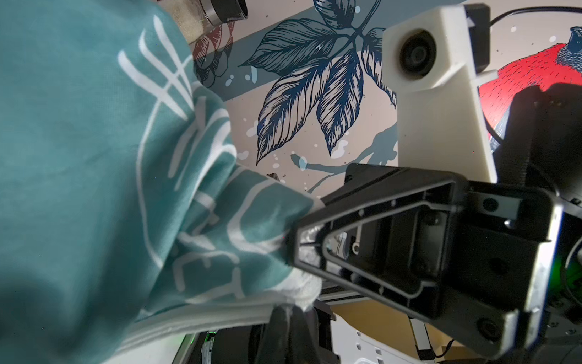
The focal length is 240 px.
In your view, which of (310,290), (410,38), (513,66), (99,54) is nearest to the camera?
(99,54)

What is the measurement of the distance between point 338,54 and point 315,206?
16.30 inches

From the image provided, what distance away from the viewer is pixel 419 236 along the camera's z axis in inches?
4.43

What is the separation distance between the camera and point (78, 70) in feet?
0.210

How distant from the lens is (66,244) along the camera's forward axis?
0.216 feet

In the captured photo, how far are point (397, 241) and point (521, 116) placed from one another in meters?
0.113

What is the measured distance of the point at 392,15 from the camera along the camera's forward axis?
403mm

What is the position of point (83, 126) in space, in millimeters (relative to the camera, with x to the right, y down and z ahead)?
(-59, -15, 67)

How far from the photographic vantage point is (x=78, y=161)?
0.066m

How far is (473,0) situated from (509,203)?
43.8 centimetres

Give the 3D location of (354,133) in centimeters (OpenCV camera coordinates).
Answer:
(12.7, -9.1, 48.4)

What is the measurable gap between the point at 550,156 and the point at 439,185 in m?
0.098

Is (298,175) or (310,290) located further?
(298,175)

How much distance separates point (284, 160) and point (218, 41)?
0.253 meters

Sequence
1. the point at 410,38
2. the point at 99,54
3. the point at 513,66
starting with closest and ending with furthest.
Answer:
1. the point at 99,54
2. the point at 410,38
3. the point at 513,66

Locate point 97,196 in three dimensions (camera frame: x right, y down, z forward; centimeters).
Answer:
(-6.0, 0.4, 7.2)

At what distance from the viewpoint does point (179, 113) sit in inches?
3.60

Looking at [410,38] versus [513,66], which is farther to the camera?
[513,66]

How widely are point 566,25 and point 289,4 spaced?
0.436 metres

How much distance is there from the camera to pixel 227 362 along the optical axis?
10.41 inches

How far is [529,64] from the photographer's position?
403 millimetres

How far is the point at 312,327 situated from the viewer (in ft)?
0.870

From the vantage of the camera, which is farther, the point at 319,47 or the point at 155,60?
the point at 319,47
